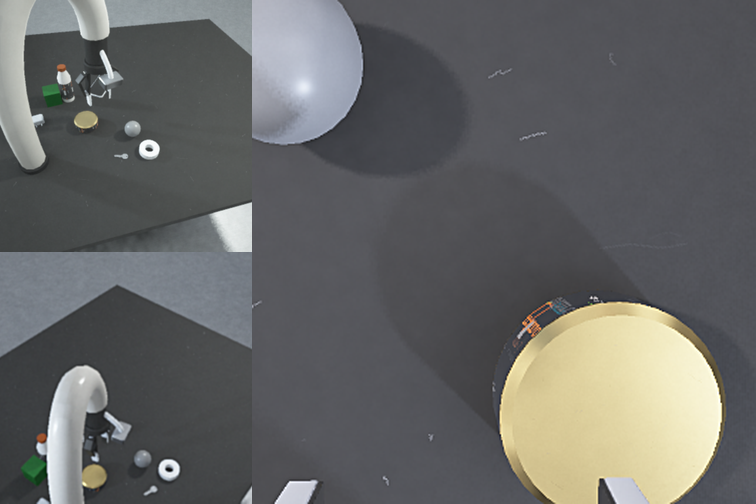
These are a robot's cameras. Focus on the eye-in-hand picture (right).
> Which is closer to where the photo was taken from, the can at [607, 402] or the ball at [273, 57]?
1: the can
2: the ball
2
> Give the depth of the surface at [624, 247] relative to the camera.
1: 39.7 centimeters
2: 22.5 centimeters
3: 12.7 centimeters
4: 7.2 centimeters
2
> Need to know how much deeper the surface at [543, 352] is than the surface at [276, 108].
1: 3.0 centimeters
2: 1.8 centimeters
1
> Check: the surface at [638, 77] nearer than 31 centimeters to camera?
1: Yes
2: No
1
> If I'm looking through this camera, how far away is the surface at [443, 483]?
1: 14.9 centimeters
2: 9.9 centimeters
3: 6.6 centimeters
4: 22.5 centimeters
4
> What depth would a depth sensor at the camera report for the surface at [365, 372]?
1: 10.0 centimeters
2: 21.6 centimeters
2
